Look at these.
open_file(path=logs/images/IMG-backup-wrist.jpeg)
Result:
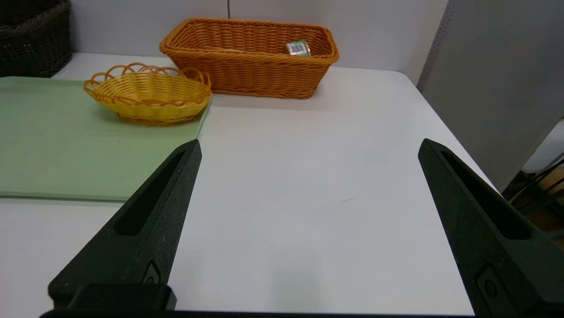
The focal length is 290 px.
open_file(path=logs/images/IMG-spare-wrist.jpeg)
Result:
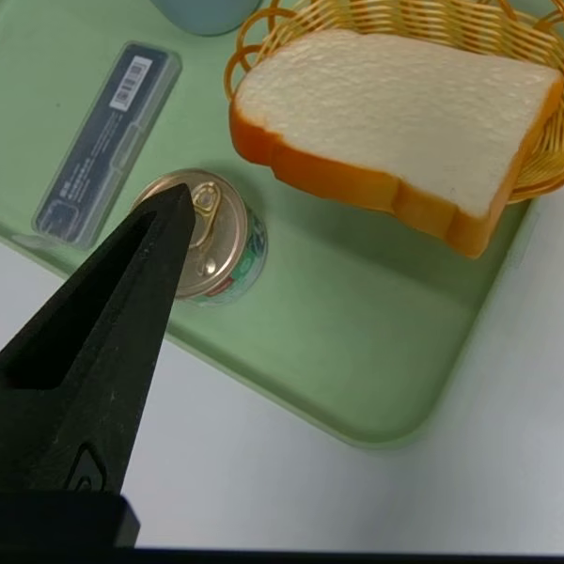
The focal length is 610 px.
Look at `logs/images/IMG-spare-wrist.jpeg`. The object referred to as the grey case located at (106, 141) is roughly 12.7 cm long.
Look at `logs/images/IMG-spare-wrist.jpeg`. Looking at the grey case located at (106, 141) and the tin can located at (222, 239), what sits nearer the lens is the tin can.
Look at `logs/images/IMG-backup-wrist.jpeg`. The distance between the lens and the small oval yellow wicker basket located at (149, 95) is 46.2 cm.
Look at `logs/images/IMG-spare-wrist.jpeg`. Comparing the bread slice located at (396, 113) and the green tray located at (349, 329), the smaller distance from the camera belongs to the bread slice.
